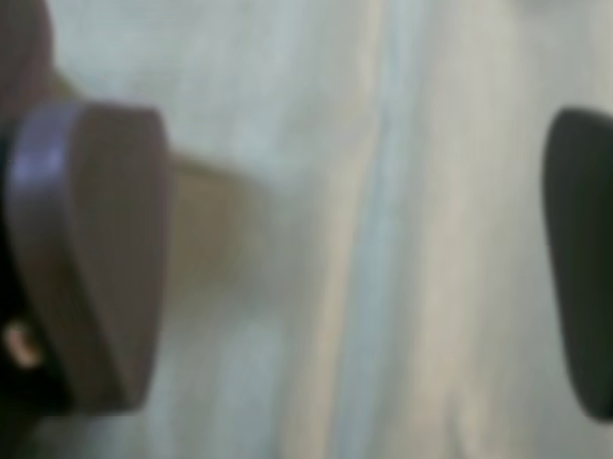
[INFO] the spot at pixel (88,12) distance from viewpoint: 245 mm
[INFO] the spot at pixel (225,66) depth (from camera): 242 mm
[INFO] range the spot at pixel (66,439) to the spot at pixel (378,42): 159 mm
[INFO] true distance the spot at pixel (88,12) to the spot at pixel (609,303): 209 mm
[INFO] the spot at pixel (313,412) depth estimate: 227 mm
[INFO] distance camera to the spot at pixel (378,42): 241 mm
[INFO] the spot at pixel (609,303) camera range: 84 mm
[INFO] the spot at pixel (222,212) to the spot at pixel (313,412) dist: 69 mm
